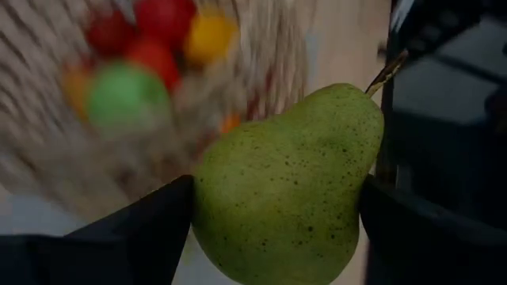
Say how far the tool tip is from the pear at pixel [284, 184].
2.3 centimetres

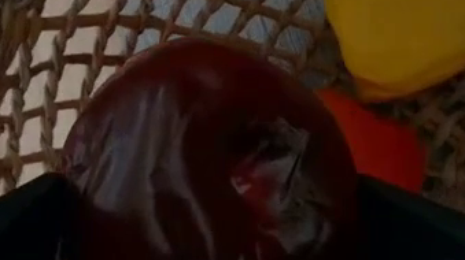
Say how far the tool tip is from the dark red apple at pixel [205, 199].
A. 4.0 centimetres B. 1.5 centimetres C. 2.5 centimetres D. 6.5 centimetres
C

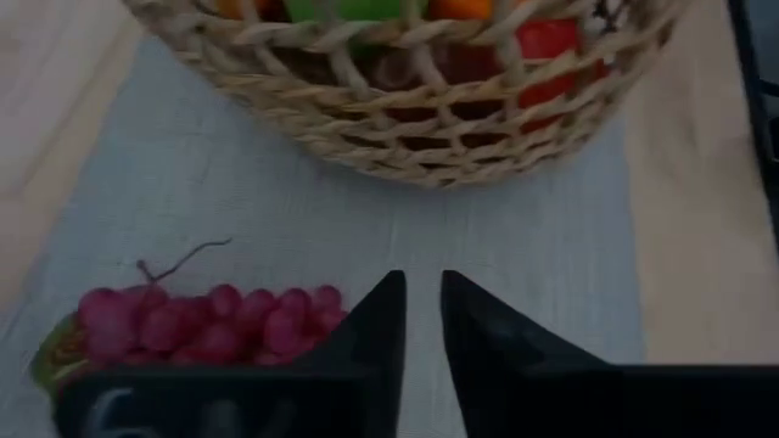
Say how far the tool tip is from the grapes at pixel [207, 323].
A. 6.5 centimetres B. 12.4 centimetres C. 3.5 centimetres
B

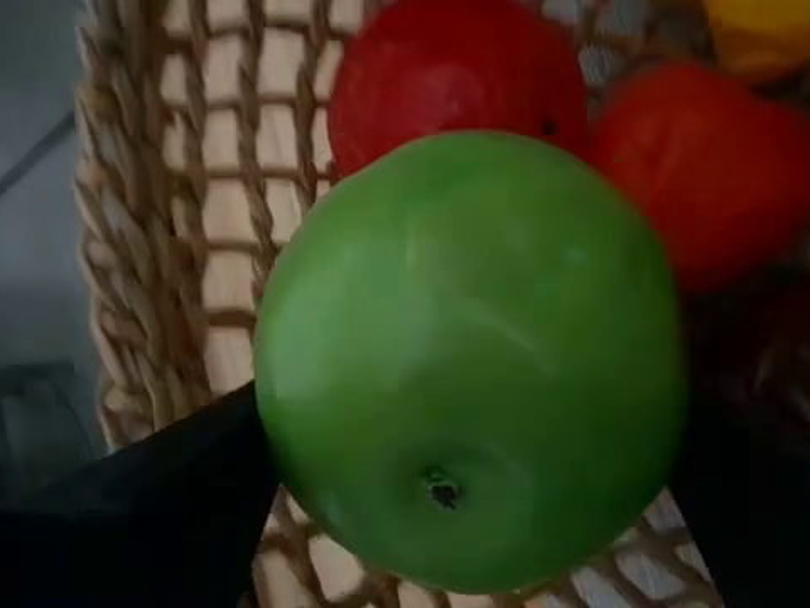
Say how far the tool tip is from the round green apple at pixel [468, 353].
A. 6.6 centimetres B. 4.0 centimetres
B

